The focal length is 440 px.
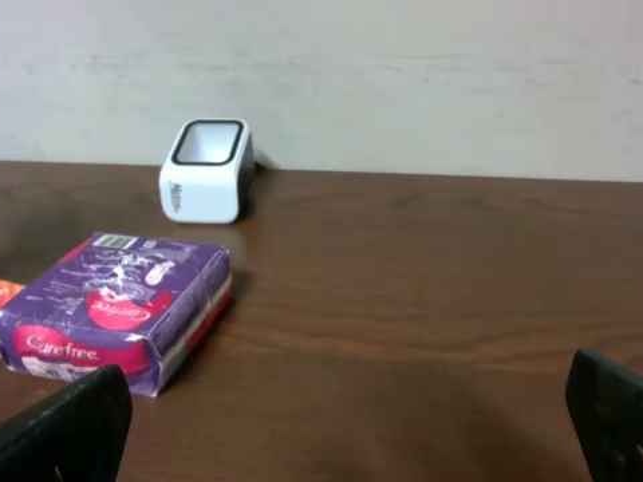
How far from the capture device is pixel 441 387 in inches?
11.49

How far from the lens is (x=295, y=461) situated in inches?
9.95

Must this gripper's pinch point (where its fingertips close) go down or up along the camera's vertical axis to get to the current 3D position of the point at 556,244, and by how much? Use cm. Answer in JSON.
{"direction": "up", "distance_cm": 3.1}

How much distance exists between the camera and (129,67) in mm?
581

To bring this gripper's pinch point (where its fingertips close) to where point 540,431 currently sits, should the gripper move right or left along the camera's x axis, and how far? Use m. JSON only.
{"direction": "right", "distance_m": 0.131}

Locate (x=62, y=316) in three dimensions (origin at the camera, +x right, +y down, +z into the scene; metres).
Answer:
(-0.165, 0.048, 0.283)

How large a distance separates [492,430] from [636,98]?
0.47 metres

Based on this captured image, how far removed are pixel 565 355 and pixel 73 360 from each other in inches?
13.32

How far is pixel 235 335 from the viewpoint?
344mm

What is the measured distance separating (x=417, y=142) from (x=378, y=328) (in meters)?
0.32

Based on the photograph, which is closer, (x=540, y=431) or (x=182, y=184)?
(x=540, y=431)

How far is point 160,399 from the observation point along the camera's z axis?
0.29 m

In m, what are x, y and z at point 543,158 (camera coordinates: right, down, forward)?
(0.294, -0.109, 0.561)

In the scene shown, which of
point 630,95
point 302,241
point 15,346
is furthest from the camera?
point 630,95

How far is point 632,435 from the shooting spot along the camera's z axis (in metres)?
0.07

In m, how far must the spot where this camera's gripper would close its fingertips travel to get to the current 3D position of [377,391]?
0.21

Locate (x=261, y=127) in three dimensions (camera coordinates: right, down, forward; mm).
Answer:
(-80, -155, 597)

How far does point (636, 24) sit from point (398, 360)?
47.5 centimetres

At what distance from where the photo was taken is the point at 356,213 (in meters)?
0.51

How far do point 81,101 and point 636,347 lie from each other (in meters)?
0.70

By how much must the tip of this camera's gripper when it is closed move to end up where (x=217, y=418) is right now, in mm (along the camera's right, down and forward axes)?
(-70, 79, 185)

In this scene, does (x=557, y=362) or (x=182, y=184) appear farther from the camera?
(x=182, y=184)

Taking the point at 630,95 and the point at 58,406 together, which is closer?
the point at 58,406

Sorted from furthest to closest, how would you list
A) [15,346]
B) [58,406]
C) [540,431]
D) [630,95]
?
[630,95] → [15,346] → [540,431] → [58,406]

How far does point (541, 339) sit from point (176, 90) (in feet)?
1.73

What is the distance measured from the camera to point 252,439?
0.872 ft

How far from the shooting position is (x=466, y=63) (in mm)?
517
